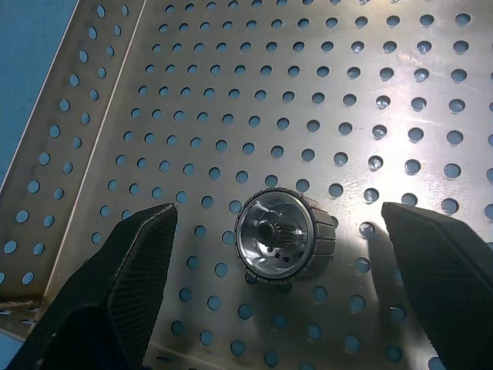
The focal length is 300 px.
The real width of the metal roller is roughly 0.039 meters.
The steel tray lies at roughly 0.130 meters from the camera.
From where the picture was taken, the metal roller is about 0.108 meters away.
